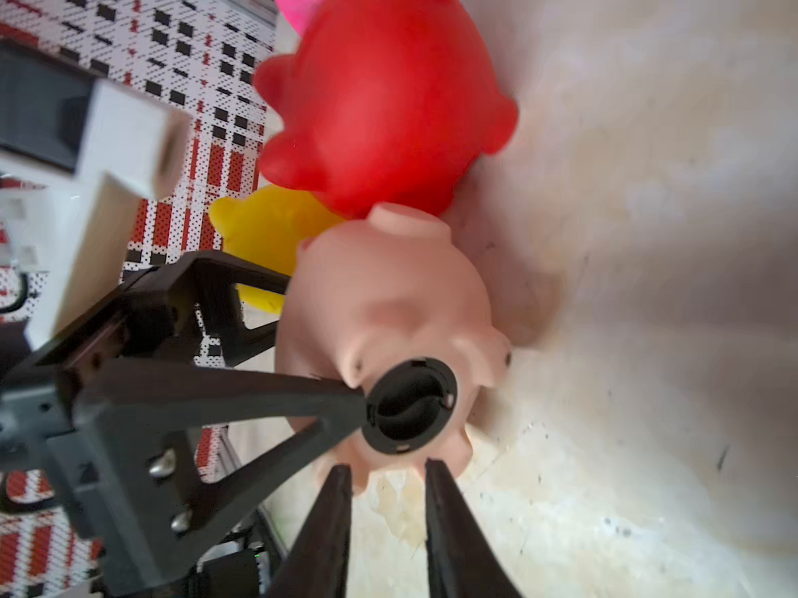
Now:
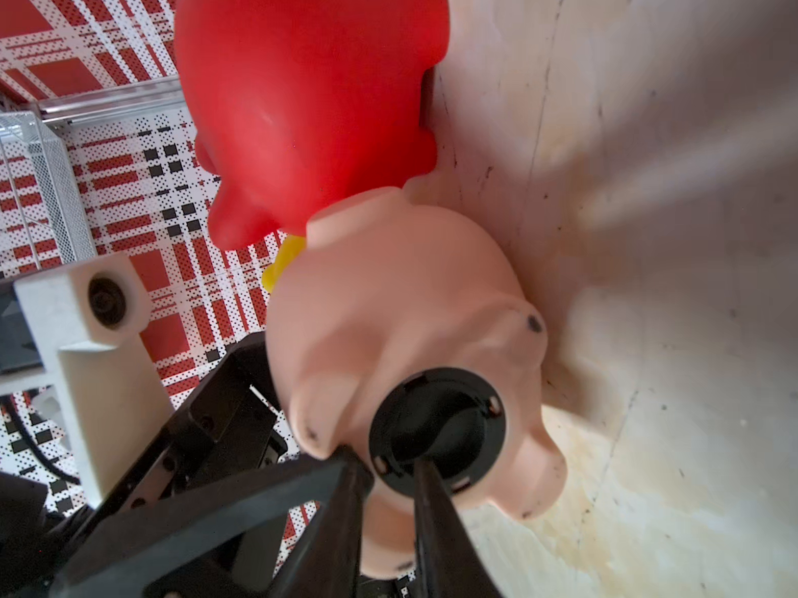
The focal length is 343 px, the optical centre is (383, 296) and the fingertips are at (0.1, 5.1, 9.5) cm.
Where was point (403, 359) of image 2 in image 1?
[422, 343]
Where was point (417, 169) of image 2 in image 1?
[436, 212]
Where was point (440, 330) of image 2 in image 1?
[452, 335]
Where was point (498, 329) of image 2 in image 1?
[484, 352]
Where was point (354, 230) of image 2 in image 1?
[412, 237]
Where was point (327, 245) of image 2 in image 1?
[394, 234]
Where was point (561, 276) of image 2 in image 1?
[513, 336]
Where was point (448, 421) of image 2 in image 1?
[418, 400]
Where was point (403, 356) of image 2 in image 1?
[423, 341]
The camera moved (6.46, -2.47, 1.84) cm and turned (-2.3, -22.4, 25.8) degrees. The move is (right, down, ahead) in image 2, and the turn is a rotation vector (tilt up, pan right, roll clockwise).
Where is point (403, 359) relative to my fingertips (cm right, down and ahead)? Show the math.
Match in image 1: (422, 343)
Lens distortion: small
With the camera's turn undone = (422, 343) rotated by (2.3, 22.4, -25.8) degrees = (584, 278)
Shift in x = 584 − 403 = 181 px
Pixels from centre = 584 − 383 = 201 px
Depth = (focal length × move right − pixels from centre × move ahead) / shift = (343 × 6.46 − 201 × 1.84) / 181 = (2215.78 − 369.84) / 181 = 1845.94 / 181 = 10.2 cm
Right of the camera = (x − centre x) × depth / focal length = (403 − 383) × 10.2 / 343 = 0.6 cm
Down from the camera = (y − centre y) × depth / focal length = (359 − 296) × 10.2 / 343 = 1.9 cm
Offset = (right, down, depth) − fingertips = (0.6, 1.9, 10.2) − (0.1, 5.1, 9.5) = (0.5, -3.2, 0.7) cm
Would closing now pinch that exact spot? no
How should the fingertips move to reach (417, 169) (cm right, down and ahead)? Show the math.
Match in image 1: (436, 212)
Lens distortion: small
With the camera's turn undone = (436, 212) rotated by (2.3, 22.4, -25.8) degrees = (532, 137)
Shift in x = 532 − 417 = 115 px
Pixels from centre = 532 − 383 = 149 px
Depth = (focal length × move right − pixels from centre × move ahead) / shift = (343 × 6.46 − 149 × 1.84) / 115 = (2215.78 − 274.16) / 115 = 1941.62 / 115 = 16.9 cm
Right of the camera ≈ 1.7 cm
Down from the camera ≈ -5.9 cm
Offset = (right, down, depth) − fingertips = (1.7, -5.9, 16.9) − (0.1, 5.1, 9.5) = (1.6, -11.0, 7.4) cm
Would closing now pinch that exact spot? no
